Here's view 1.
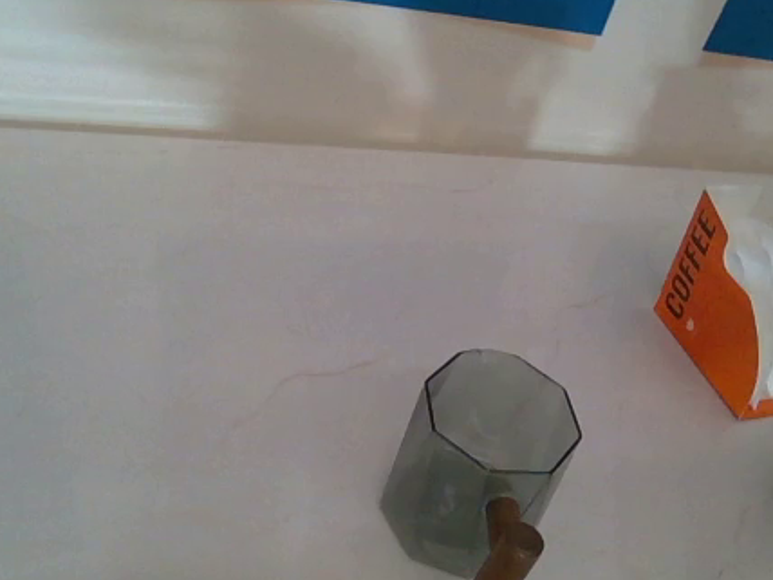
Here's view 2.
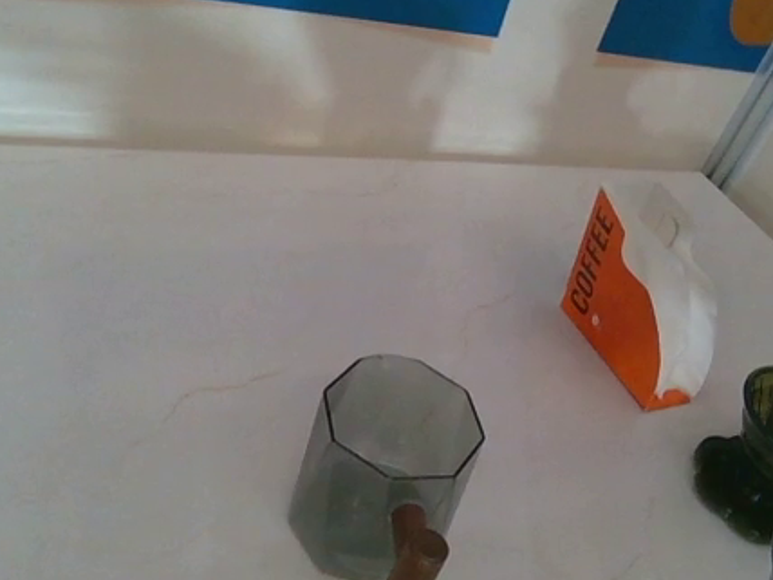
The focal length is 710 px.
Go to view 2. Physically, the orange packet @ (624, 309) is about 18 cm in length.
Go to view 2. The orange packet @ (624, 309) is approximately 12 cm in width.
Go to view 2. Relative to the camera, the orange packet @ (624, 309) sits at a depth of 55 cm.
